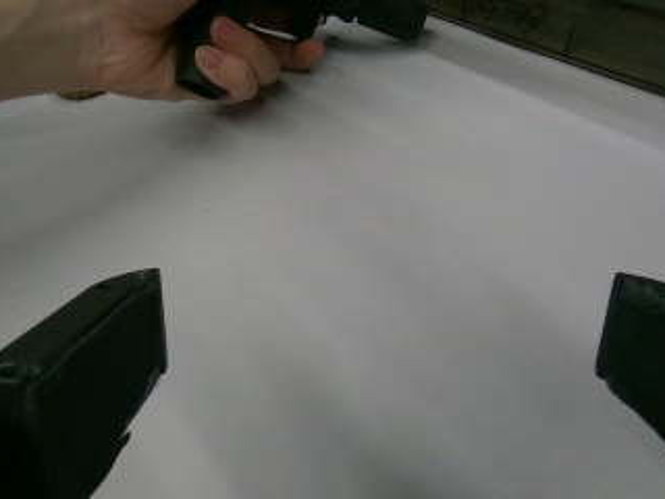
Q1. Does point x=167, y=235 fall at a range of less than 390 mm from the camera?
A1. Yes.

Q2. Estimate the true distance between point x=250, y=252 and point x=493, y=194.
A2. ~111 mm.

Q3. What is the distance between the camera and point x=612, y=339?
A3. ~85 mm.

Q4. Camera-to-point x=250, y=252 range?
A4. ~201 mm.

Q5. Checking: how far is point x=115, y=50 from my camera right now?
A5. ~218 mm.

